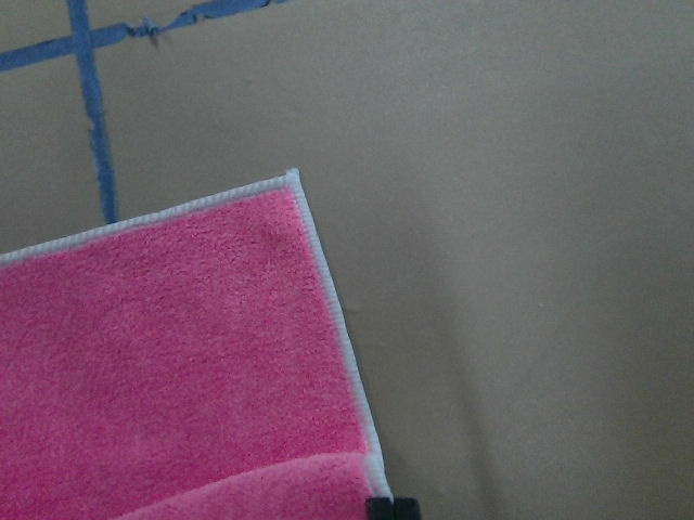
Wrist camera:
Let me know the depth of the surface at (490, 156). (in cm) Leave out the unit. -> 24.8
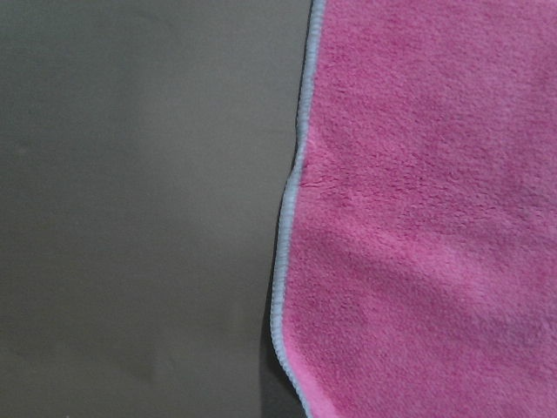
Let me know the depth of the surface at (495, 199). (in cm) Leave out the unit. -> 20.0
